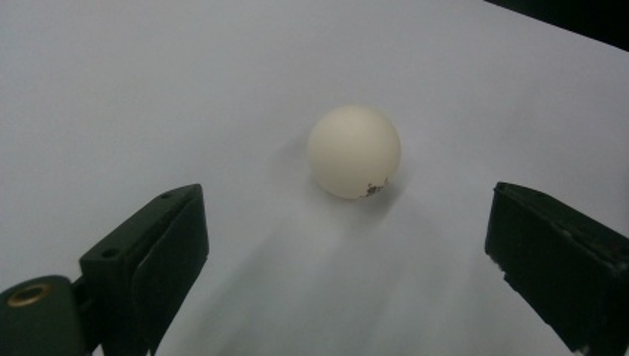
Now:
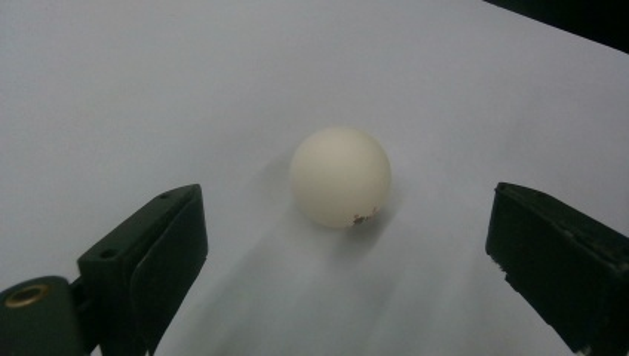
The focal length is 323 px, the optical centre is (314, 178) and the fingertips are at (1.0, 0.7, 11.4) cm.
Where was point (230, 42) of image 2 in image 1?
[241, 38]
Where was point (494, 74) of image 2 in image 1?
[495, 68]
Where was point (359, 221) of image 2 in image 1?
[372, 191]
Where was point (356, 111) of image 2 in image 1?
[365, 100]
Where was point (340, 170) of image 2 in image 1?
[356, 143]
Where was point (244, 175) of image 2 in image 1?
[260, 157]
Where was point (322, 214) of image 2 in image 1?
[338, 186]
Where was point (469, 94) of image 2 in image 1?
[471, 85]
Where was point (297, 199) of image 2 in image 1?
[314, 173]
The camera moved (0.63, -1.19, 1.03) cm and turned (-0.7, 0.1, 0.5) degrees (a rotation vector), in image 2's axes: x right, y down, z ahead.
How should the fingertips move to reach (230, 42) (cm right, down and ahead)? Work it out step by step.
Same point in image 1: (241, 38)
Lens distortion: small
Corrected for the turn = (241, 38) rotated by (0.7, -0.1, -0.5) degrees = (239, 34)
Parallax in x = 239 − 230 = 9 px, too small to triangulate
Depth ≈ 21.8 cm
Right of the camera = (x − centre x) × depth / focal length = (230 − 314) × 21.8 / 323 = -5.7 cm
Down from the camera = (y − centre y) × depth / focal length = (42 − 178) × 21.8 / 323 = -9.2 cm
Offset = (right, down, depth) − fingertips = (-5.7, -9.2, 21.8) − (1.0, 0.7, 11.4) = (-6.7, -9.9, 10.4) cm
If I closed now, would that point be between the fingertips? no
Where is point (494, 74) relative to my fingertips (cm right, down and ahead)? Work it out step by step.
Same point in image 1: (495, 68)
Lens distortion: small
Corrected for the turn = (495, 68) rotated by (0.7, -0.1, -0.5) degrees = (494, 62)
Parallax in y = 62 − 74 = -12 px
Pixels from centre = 62 − 178 = -116 px
Depth = (focal length × move down − pixels from centre × move ahead) / parallax = (323 × (-1.19) − (-116) × 1.03) / (-12) = (-384.37 − (-119.48)) / (-12) = -264.89 / (-12) = 22.1 cm
Right of the camera = (x − centre x) × depth / focal length = (494 − 314) × 22.1 / 323 = 12.3 cm
Down from the camera = (y − centre y) × depth / focal length = (74 − 178) × 22.1 / 323 = -7.1 cm
Offset = (right, down, depth) − fingertips = (12.3, -7.1, 22.1) − (1.0, 0.7, 11.4) = (11.3, -7.8, 10.7) cm
If I closed now, would that point be between the fingertips? no
